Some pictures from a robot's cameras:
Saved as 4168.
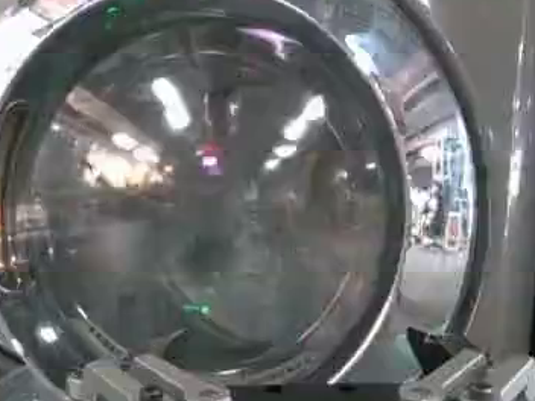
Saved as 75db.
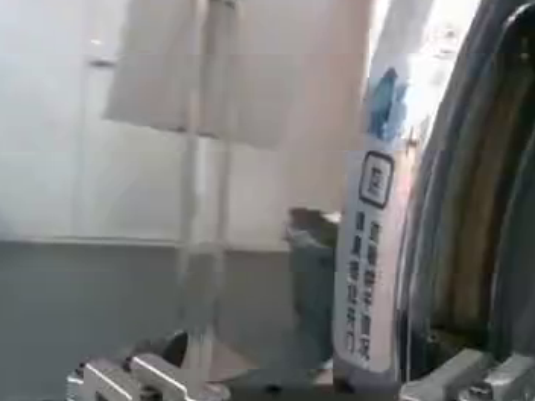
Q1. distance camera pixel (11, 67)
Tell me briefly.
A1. Roughly 261.8 cm.

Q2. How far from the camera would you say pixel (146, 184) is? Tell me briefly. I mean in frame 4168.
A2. The depth is 57.8 cm.

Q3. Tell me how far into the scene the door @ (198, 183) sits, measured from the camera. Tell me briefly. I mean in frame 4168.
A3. The camera is 57.5 cm from the door @ (198, 183).

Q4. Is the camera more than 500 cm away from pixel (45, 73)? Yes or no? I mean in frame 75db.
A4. No.

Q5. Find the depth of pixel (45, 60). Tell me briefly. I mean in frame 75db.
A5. Pixel (45, 60) sits about 267.3 cm away.

